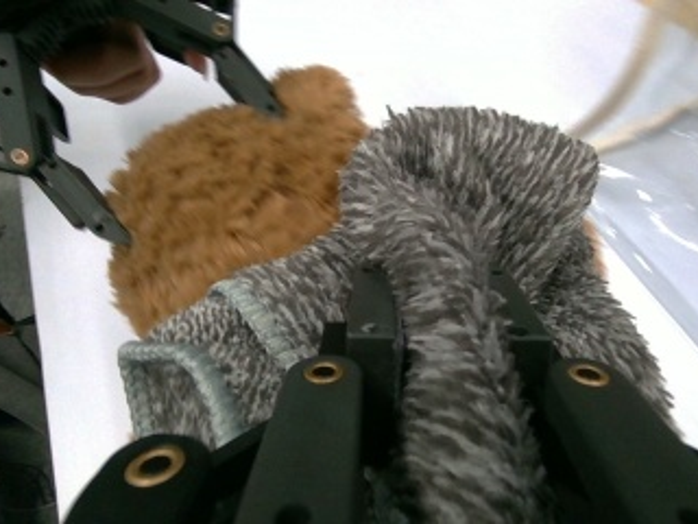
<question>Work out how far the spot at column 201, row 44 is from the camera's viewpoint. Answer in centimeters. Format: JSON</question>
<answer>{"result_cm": 19.4}</answer>
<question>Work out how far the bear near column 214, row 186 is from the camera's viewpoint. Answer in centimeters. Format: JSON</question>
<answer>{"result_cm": 17.5}</answer>
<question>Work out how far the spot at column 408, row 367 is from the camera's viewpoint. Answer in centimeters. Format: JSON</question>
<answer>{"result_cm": 7.6}</answer>
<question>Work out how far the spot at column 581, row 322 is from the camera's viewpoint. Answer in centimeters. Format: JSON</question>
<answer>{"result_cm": 10.0}</answer>
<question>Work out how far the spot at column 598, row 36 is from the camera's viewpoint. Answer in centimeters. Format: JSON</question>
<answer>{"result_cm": 37.1}</answer>
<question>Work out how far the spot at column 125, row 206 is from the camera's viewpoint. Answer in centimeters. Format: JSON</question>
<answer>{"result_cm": 18.1}</answer>
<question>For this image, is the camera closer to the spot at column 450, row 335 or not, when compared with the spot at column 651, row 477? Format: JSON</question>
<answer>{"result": false}</answer>
